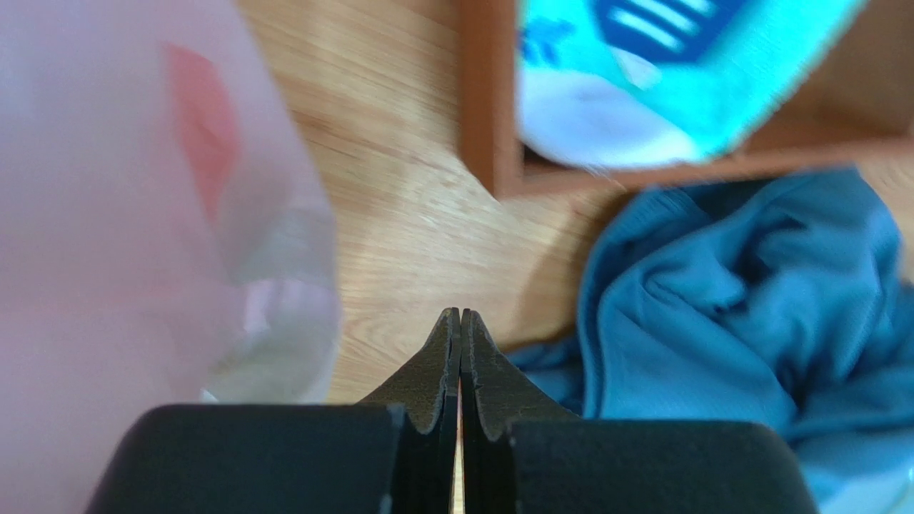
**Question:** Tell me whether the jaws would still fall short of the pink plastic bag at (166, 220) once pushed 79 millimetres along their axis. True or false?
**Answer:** False

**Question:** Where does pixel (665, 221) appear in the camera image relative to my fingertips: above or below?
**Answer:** Above

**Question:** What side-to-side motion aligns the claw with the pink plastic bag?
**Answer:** Left: 108 millimetres

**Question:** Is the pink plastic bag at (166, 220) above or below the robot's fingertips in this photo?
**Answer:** Above

